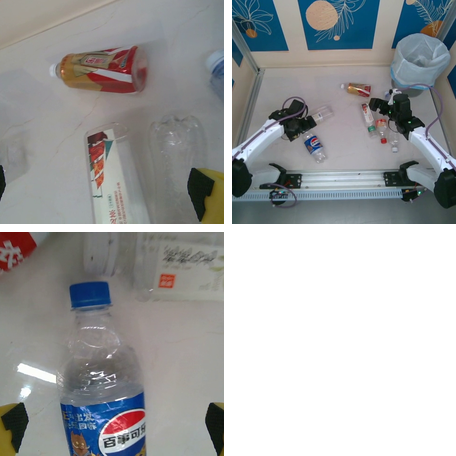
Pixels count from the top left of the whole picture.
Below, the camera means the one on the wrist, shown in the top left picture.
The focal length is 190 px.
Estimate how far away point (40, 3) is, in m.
0.495
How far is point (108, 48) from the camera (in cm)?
39.0
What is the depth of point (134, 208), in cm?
18.9
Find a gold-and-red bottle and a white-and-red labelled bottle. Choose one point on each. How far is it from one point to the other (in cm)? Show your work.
Gold-and-red bottle: at (102, 69), depth ≈ 28.4 cm
White-and-red labelled bottle: at (109, 180), depth ≈ 20.5 cm
Difference across the image ≈ 13.7 cm
Depth difference = 28.4 - 20.5 = 7.9 cm
Distance = √(difference across the image² + depth difference²) = √(13.7² + 7.9²) = 15.8 cm
